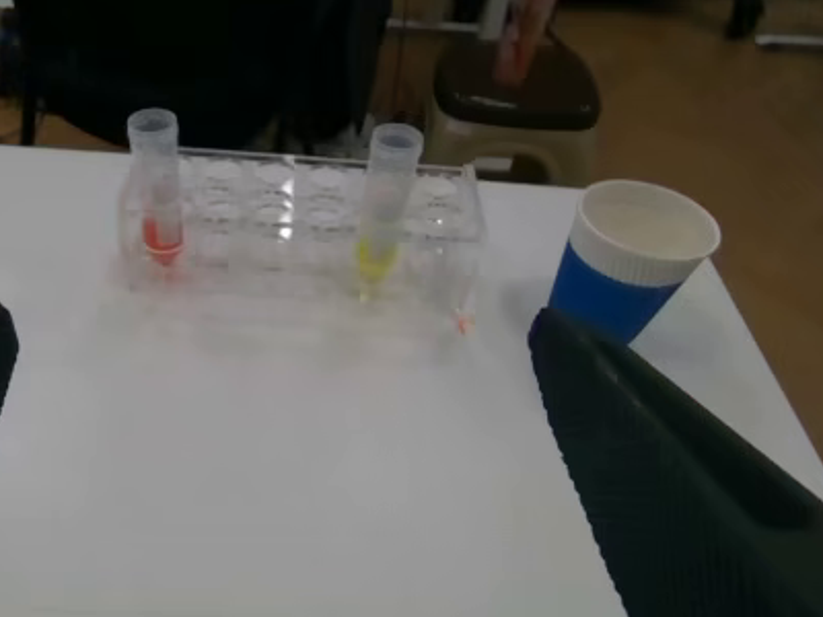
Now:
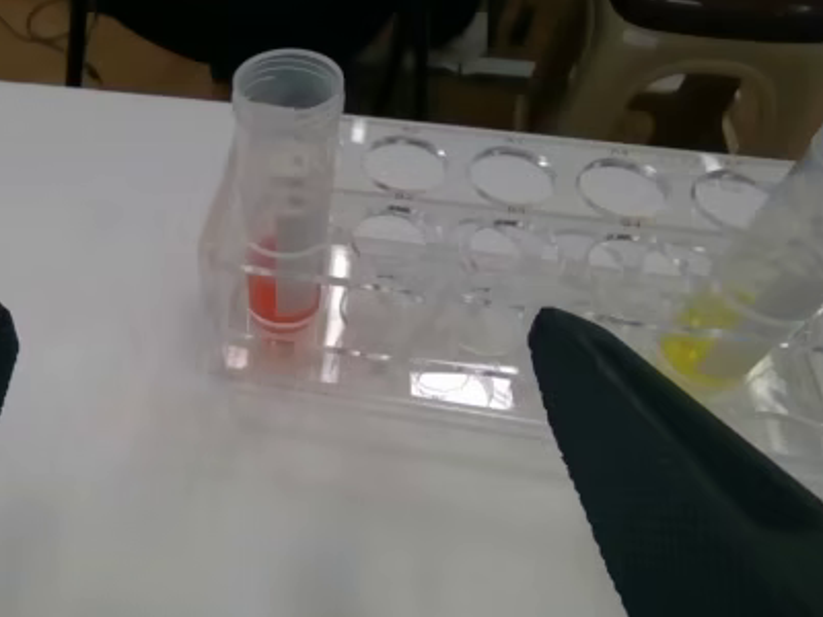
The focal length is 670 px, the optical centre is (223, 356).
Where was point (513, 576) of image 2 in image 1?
[284, 368]
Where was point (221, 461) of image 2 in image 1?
[133, 329]
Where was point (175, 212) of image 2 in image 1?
[107, 214]
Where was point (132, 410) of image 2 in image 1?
[84, 309]
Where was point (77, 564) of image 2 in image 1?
[56, 376]
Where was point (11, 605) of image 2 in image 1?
[21, 395]
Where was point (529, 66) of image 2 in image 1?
hidden
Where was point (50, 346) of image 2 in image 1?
[35, 282]
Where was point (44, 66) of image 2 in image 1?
out of view
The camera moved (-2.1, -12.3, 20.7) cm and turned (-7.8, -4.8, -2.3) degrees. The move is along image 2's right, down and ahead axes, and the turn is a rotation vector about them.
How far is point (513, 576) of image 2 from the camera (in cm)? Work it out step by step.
In image 1: (284, 368)
Lens distortion: small
Without the rotation = (284, 368) rotated by (7.8, 4.8, 2.3) degrees = (343, 280)
Parallax in y = 280 - 576 = -296 px
Pixels from centre = 280 - 356 = -76 px
Depth = (focal length · move down - pixels from centre · move ahead) / parallax = (670 · (-12.3) - (-76) · 20.7) / (-296) = (-8241 - (-1573.2)) / (-296) = -6667.8 / (-296) = 22.5 cm
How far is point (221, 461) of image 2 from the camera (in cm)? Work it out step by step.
In image 1: (133, 329)
Lens distortion: small
Without the rotation = (133, 329) rotated by (7.8, 4.8, 2.3) degrees = (192, 235)
Parallax in y = 235 - 461 = -226 px
Pixels from centre = 235 - 356 = -121 px
Depth = (focal length · move down - pixels from centre · move ahead) / parallax = (670 · (-12.3) - (-121) · 20.7) / (-226) = (-8241 - (-2504.7)) / (-226) = -5736.3 / (-226) = 25.4 cm
